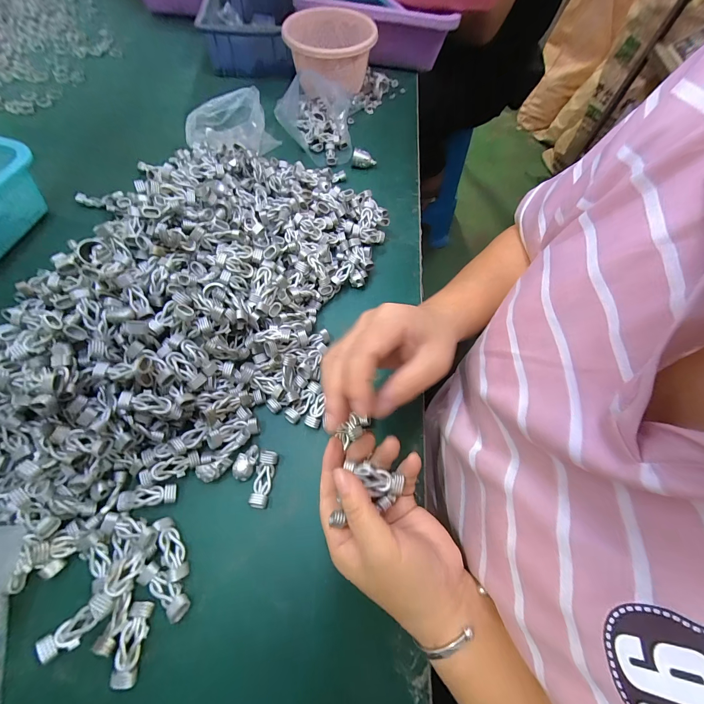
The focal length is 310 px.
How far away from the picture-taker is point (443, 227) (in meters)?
1.296

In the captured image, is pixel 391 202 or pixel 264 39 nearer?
pixel 391 202

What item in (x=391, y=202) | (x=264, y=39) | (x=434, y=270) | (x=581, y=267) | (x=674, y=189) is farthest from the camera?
(x=434, y=270)

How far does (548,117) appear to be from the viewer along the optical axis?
62.43 inches

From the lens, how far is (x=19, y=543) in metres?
0.235

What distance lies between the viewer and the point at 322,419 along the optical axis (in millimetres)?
299

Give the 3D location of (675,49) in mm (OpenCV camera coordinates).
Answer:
(1006, -944, 974)

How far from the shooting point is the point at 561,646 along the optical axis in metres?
0.149

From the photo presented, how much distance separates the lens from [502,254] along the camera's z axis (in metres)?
0.309

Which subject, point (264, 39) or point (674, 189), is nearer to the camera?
point (674, 189)

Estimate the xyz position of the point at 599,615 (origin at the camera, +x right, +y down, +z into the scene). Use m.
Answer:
(0.108, 0.115, 0.136)

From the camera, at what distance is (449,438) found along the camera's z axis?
0.280 m

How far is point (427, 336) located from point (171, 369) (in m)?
0.213

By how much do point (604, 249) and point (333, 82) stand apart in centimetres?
52.6

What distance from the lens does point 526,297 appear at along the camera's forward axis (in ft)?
0.747

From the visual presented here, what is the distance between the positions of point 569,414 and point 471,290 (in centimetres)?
13.3

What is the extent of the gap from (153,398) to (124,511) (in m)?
0.093

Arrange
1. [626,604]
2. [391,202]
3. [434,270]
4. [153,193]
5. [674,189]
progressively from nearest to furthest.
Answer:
1. [626,604]
2. [674,189]
3. [153,193]
4. [391,202]
5. [434,270]

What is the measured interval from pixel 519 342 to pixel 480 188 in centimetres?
177.5

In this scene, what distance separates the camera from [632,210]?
0.170 m

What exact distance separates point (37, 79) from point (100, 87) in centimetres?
10.3

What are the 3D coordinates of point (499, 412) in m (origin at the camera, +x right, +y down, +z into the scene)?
(0.107, 0.044, 0.226)

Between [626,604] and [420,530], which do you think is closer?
[626,604]
